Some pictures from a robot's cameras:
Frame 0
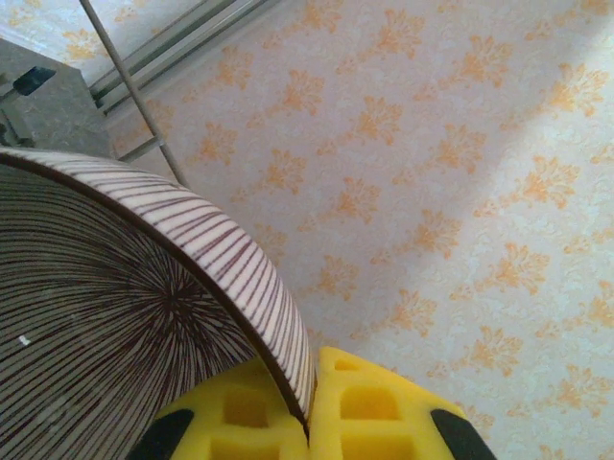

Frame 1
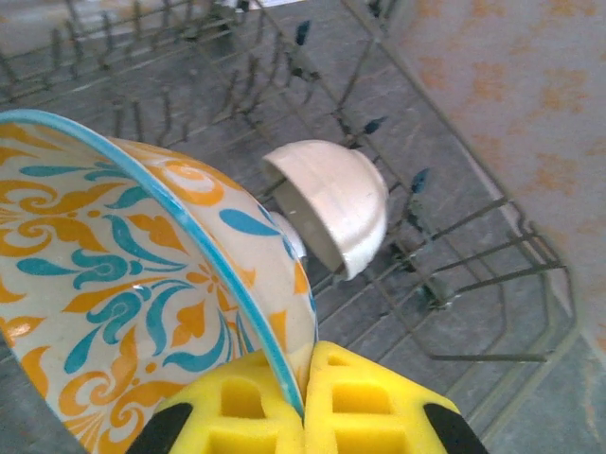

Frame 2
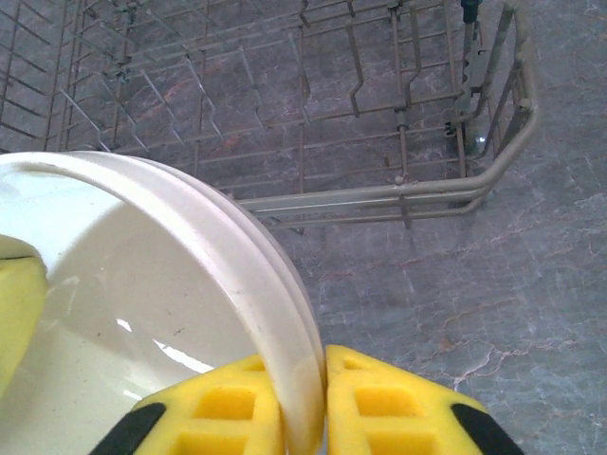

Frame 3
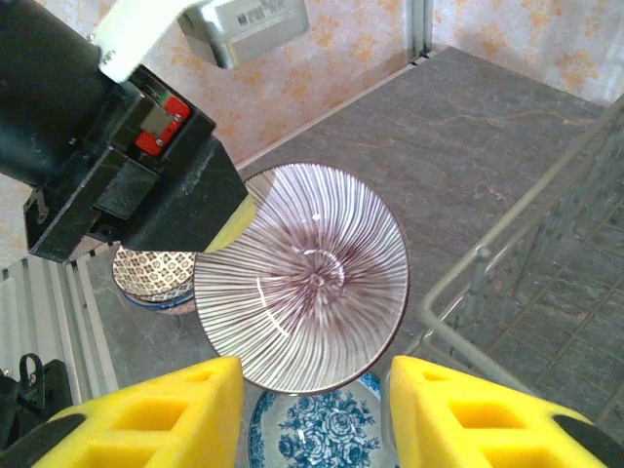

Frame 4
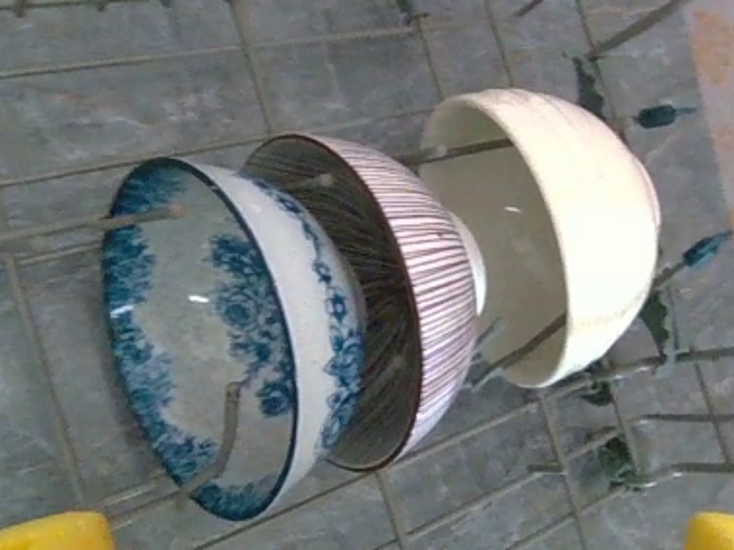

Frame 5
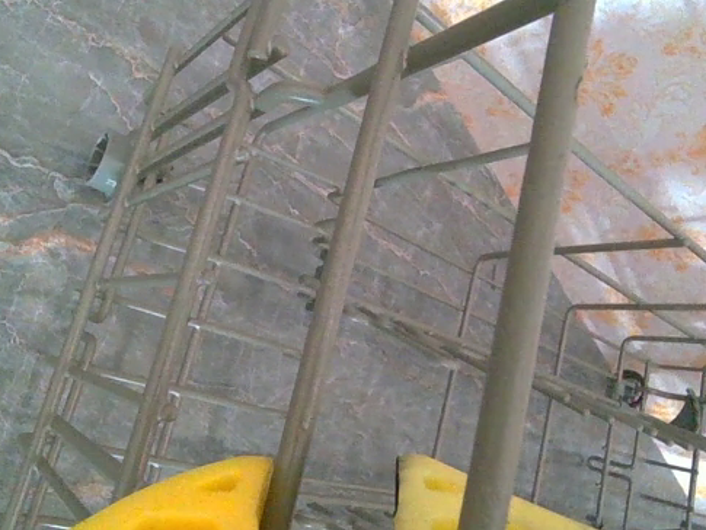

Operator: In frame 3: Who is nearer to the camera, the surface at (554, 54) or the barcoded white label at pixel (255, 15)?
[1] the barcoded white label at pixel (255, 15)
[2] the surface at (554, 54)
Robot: 1
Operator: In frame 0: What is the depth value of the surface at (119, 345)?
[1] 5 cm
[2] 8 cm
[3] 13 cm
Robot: 3
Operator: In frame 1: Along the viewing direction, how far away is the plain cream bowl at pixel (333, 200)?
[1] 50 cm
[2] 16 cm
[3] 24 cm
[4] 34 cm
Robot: 3
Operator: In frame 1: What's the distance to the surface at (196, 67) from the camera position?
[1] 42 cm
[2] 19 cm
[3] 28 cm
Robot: 1
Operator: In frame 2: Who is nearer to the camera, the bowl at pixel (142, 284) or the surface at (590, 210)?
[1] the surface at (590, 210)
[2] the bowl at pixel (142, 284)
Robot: 2
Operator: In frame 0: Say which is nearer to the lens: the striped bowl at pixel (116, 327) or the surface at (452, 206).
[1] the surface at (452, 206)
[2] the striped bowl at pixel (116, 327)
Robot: 2
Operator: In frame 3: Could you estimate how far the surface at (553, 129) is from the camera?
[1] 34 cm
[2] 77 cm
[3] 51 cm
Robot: 3
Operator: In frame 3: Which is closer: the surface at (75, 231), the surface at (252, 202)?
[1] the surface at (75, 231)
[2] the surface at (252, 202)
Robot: 1
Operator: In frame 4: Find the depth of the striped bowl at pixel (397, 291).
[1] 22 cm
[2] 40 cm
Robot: 1
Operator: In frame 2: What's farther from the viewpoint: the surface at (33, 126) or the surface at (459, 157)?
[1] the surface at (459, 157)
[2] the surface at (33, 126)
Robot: 2
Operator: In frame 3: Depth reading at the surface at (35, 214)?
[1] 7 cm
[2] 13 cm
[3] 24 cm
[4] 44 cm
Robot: 2
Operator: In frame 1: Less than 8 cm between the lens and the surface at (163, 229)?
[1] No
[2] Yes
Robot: 1
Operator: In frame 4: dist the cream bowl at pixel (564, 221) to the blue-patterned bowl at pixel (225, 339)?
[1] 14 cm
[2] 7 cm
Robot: 1
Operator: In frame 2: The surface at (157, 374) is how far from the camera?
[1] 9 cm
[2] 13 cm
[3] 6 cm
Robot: 2
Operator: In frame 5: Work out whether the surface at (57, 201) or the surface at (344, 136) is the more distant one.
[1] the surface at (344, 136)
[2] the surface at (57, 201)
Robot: 1
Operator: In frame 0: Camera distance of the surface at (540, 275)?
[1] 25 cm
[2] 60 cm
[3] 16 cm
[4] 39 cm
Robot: 4
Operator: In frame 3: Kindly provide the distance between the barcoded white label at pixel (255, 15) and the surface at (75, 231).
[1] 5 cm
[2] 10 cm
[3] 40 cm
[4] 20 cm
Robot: 2
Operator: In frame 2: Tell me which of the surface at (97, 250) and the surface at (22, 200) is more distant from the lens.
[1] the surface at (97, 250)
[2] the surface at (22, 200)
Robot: 1
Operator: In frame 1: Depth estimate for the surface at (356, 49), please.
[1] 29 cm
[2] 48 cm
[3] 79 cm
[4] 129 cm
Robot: 2
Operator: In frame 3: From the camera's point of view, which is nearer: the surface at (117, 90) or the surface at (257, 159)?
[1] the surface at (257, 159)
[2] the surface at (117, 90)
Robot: 2
